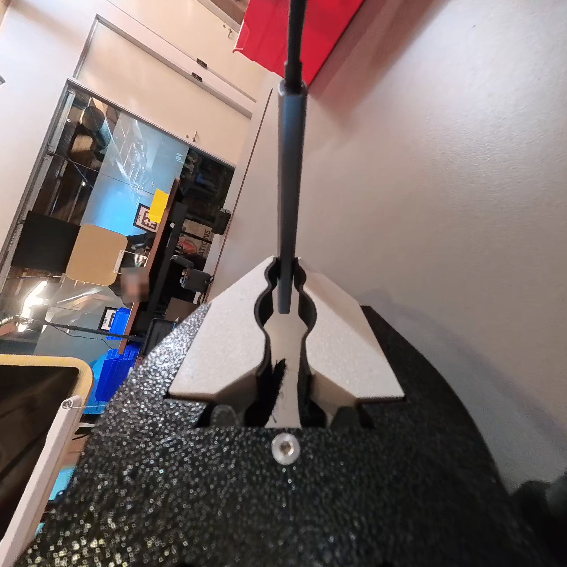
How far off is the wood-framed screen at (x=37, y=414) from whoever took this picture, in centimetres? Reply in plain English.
The wood-framed screen at (x=37, y=414) is at a depth of 35.4 cm.

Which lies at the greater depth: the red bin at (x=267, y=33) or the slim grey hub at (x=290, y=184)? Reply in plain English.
Comparing the slim grey hub at (x=290, y=184) and the red bin at (x=267, y=33), the more distant object is the red bin.

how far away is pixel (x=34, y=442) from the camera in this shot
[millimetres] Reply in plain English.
In this image, the depth of pixel (x=34, y=442) is roughly 337 mm.

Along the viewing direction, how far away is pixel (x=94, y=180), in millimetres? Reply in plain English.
From the lens, pixel (x=94, y=180) is about 3209 mm away.

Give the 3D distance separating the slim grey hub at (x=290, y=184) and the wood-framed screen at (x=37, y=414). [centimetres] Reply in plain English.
The distance of the slim grey hub at (x=290, y=184) from the wood-framed screen at (x=37, y=414) is about 50.9 cm.

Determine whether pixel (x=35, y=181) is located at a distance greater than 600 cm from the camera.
no

